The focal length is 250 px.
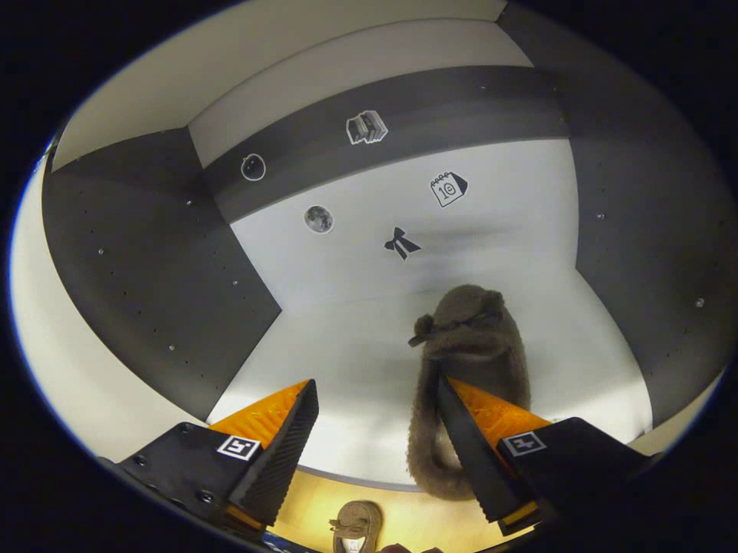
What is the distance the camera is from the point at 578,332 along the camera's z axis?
0.569 feet

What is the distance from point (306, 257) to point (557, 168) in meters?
0.37

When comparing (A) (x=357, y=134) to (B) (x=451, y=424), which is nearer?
(B) (x=451, y=424)

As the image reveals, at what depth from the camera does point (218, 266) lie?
31.7cm

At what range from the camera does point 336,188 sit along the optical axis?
282mm

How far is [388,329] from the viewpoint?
11.46 inches

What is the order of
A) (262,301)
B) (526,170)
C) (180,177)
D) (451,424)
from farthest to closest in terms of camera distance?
1. (262,301)
2. (180,177)
3. (526,170)
4. (451,424)

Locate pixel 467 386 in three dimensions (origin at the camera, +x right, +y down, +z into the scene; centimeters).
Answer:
(5.7, 7.3, 12.1)

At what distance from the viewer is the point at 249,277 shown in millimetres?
374

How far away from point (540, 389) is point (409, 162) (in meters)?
0.29

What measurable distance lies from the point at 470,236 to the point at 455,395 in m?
0.23

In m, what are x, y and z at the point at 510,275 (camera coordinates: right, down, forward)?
(0.191, -0.003, 0.291)

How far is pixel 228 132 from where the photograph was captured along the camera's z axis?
25.2cm

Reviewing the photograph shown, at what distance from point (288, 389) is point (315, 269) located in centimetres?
25.5

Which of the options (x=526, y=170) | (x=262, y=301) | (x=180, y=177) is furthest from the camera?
(x=262, y=301)

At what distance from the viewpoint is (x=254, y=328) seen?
0.36 meters

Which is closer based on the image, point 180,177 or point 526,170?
point 526,170

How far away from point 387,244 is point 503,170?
7.14 inches

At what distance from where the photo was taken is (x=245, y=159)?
0.28m

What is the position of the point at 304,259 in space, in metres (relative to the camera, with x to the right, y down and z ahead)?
(-0.095, -0.029, 0.354)

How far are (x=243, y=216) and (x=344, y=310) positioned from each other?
22.8 centimetres

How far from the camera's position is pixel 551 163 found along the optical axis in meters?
0.20
